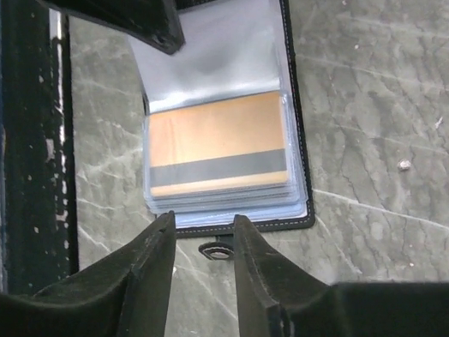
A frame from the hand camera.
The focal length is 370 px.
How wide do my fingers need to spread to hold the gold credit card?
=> ~2.0in
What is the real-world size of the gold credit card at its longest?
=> ~3.4in
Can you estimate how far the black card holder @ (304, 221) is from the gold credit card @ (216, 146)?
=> ~2.7in
